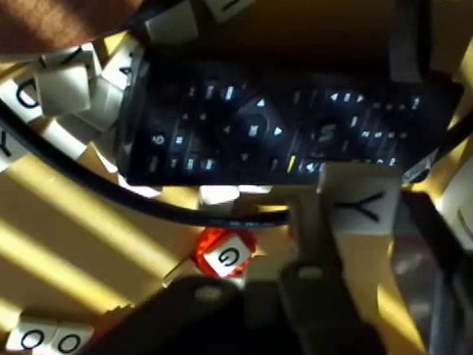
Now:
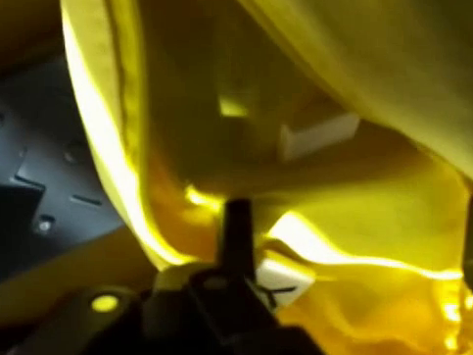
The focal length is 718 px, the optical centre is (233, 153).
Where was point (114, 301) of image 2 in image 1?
on the gripper
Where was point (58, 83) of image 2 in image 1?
out of view
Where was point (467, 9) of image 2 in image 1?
out of view
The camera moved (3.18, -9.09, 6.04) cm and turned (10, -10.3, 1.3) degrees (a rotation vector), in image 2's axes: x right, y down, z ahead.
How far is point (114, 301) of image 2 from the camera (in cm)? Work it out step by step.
In image 1: it moves with the camera, so can't triangulate
Depth by eye: about 11.7 cm
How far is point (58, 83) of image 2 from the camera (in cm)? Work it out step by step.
In image 1: out of view, so can't triangulate
Depth by eye: about 14.8 cm
